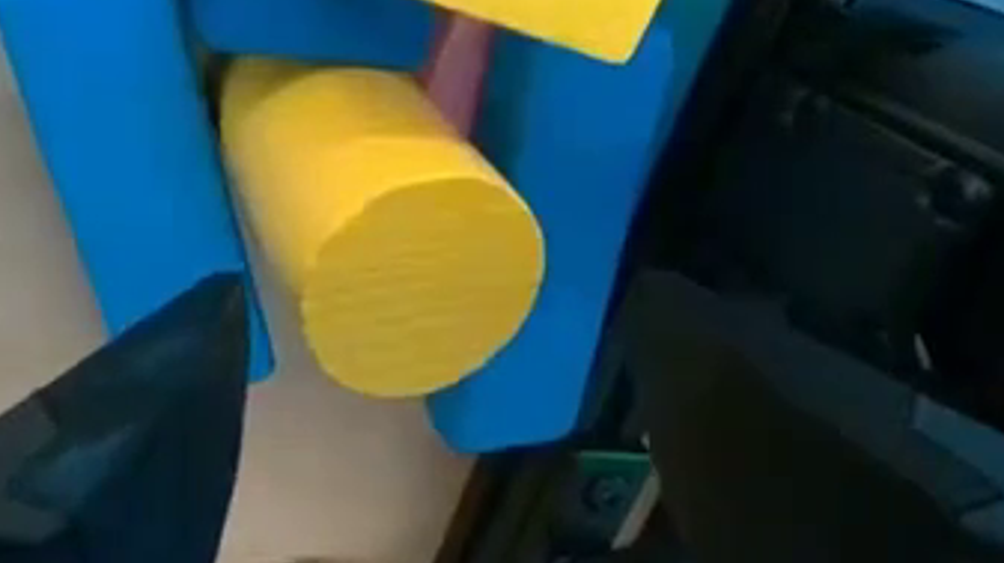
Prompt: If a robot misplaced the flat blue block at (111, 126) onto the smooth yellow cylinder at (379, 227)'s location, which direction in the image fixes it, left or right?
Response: left

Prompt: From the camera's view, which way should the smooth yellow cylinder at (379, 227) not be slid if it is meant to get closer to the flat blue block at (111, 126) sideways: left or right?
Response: right

